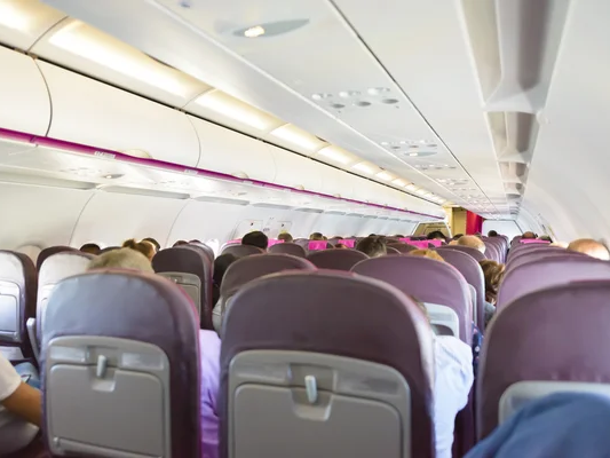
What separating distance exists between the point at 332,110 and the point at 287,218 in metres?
9.40

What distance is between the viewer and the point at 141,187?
768 centimetres

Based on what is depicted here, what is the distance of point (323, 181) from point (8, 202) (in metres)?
6.36

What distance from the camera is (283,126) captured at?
854 centimetres

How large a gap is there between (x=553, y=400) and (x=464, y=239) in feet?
25.0

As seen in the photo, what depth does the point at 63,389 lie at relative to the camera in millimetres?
2172

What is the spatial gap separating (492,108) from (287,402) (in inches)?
164

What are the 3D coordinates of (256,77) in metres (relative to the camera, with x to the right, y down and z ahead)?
(-0.38, -1.20, 4.31)

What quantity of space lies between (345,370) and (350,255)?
308 cm

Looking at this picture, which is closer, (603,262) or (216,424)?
(216,424)

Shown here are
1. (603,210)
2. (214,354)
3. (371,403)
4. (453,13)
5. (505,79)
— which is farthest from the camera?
(603,210)

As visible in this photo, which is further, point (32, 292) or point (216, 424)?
point (32, 292)

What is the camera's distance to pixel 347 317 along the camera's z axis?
65.6 inches

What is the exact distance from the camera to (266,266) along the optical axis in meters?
3.97

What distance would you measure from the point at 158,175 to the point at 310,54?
12.5 ft

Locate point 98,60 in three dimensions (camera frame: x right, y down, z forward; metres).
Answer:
(-1.92, -1.58, 5.13)

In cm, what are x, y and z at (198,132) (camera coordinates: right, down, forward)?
(-136, -123, 698)

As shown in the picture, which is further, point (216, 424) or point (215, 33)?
point (215, 33)

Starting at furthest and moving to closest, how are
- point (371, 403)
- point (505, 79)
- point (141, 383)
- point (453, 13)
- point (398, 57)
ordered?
point (505, 79) → point (398, 57) → point (453, 13) → point (141, 383) → point (371, 403)

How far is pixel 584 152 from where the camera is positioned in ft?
18.3

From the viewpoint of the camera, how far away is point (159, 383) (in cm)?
201

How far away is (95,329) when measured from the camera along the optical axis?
2.08 meters

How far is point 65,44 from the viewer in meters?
4.81
